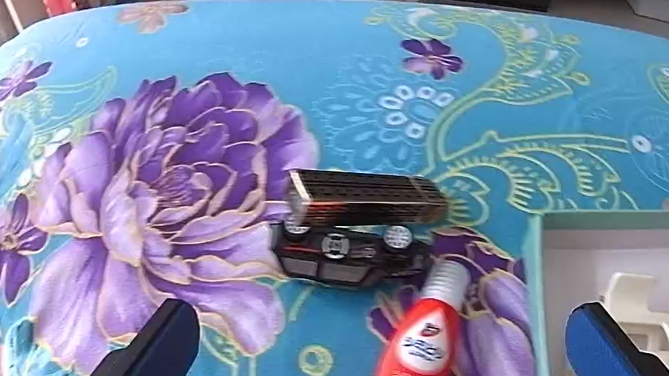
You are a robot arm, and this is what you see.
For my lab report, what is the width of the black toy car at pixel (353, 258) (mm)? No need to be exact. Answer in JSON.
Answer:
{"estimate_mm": 25}
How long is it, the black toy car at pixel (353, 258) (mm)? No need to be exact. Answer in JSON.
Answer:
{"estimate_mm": 67}
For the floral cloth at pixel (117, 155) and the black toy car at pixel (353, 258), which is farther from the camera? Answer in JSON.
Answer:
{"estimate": "floral cloth"}
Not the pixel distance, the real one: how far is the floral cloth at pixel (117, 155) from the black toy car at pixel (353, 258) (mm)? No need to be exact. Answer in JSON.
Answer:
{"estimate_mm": 176}
